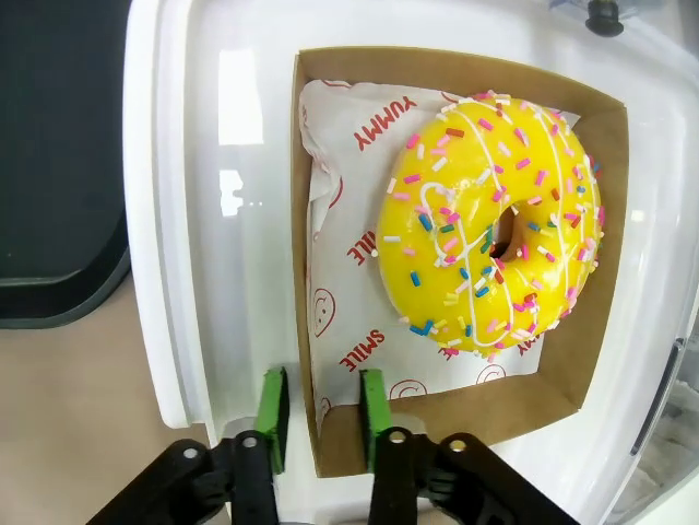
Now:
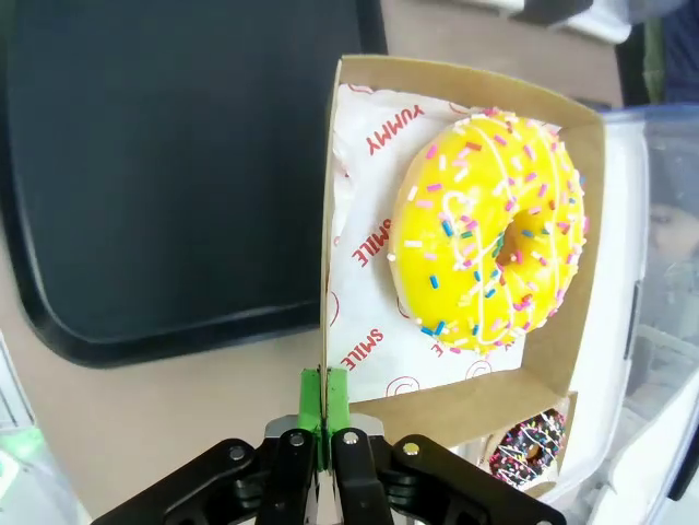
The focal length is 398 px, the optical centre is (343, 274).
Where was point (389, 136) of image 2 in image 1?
moved
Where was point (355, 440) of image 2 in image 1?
on the gripper
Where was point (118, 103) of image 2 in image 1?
out of view
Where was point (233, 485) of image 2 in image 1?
on the gripper
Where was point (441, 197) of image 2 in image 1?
moved
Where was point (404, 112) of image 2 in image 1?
moved
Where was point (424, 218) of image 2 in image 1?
moved
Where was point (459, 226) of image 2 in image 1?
moved
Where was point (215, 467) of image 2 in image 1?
on the gripper
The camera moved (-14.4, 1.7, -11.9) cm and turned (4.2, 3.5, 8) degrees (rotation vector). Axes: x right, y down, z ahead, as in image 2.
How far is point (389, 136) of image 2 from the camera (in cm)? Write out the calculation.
Same point in image 1: it moved, so can't triangulate
Depth ≈ 15.5 cm
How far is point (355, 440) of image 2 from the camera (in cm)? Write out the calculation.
Same point in image 1: it moves with the camera, so can't triangulate
Depth ≈ 9.6 cm
